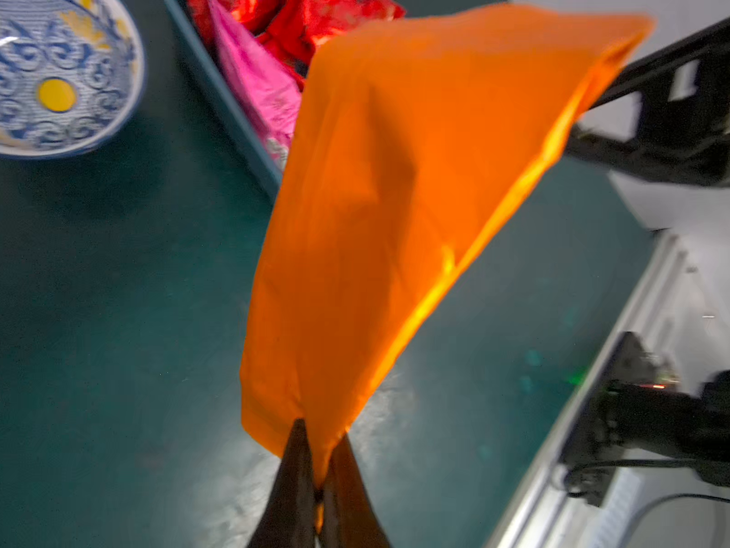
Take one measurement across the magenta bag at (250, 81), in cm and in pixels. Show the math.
Physical size ~ 3.3 cm
Edges: (233, 92), (281, 64)
Size in the image = sqrt((281 - 233)**2 + (92 - 64)**2) = 56 px
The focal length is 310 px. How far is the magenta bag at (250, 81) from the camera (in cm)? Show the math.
Distance from the camera = focal length * physical size / size in the image = 310 * 3.3 / 56 = 18.3 cm
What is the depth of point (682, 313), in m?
0.449
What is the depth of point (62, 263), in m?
0.201
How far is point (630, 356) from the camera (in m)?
0.381
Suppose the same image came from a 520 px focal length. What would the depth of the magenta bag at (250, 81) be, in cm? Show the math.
Distance from the camera = focal length * physical size / size in the image = 520 * 3.3 / 56 = 30.6 cm
